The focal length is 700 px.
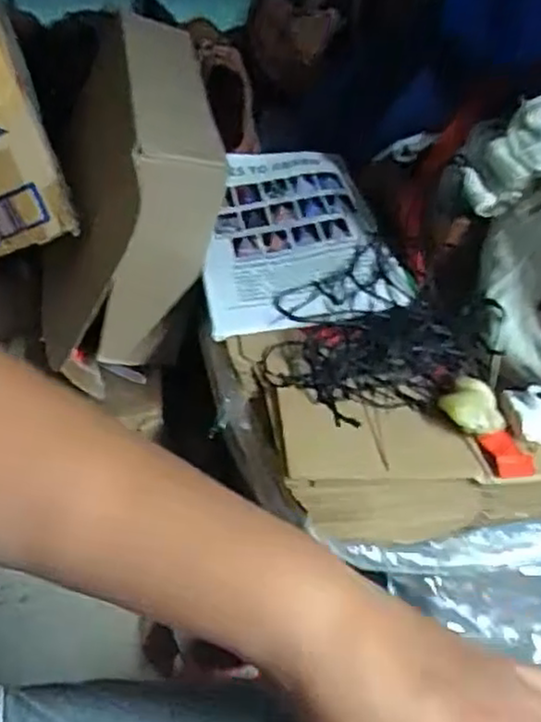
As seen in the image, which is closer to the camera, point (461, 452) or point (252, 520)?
point (252, 520)

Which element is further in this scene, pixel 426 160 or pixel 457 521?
pixel 426 160

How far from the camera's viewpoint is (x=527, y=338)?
48.9 cm

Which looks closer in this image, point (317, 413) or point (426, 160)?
point (317, 413)

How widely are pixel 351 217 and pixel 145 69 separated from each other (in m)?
0.222

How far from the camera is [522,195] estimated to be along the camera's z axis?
0.500 meters

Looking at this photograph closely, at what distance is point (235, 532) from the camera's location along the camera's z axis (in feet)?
0.910

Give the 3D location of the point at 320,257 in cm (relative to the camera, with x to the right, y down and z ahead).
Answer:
(4.1, -8.4, 59.4)

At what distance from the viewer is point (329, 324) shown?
53.6cm

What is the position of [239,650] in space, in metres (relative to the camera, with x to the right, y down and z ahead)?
(-0.012, 0.111, 0.261)

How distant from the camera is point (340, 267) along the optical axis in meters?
0.577

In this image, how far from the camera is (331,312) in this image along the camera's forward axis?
21.35 inches

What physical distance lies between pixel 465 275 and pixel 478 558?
20.8cm

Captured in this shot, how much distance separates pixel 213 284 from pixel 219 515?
326 millimetres

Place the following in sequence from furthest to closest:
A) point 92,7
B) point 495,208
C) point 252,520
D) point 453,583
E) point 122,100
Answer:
point 92,7 → point 122,100 → point 495,208 → point 453,583 → point 252,520

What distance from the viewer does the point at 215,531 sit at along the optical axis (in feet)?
0.913

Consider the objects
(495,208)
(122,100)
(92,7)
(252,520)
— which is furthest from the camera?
(92,7)

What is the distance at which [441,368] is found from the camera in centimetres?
50.8

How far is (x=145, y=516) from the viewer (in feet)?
0.941

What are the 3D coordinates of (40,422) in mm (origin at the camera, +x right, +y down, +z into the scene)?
(-101, 27, 305)

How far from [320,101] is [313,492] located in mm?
765

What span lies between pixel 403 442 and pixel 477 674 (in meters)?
0.230

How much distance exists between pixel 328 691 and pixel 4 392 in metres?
0.182
